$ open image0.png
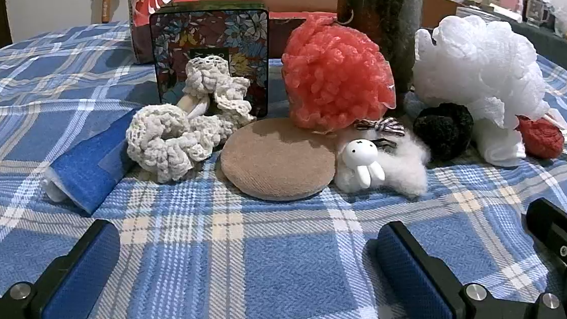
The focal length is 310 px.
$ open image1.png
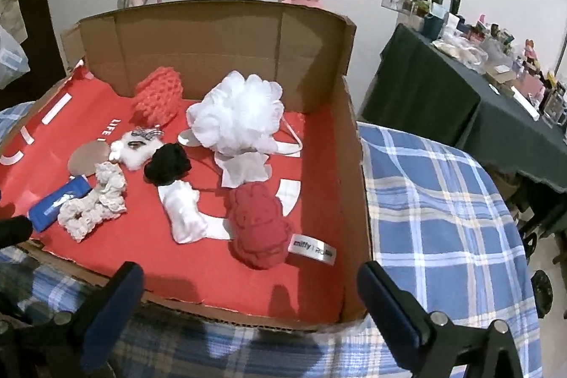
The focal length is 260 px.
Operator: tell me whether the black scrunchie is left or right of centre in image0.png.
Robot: Right.
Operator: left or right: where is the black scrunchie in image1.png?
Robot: Left.
